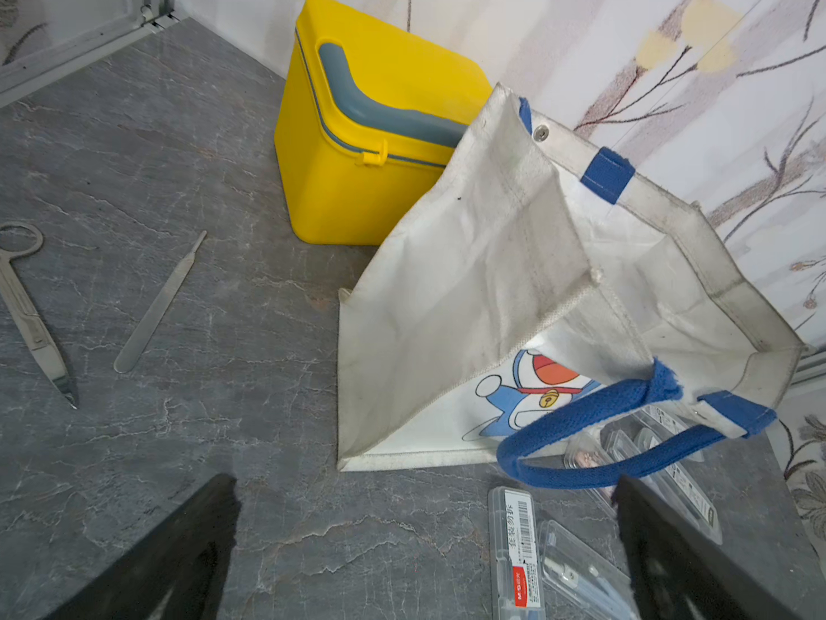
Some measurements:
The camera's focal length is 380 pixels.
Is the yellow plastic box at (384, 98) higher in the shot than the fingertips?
yes
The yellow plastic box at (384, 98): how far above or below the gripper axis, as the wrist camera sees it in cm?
up 7.4
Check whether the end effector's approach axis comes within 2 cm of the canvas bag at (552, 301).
no
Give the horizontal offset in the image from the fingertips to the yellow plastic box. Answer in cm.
left 3.1
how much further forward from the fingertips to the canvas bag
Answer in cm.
7.4
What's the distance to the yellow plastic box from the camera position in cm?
28.6
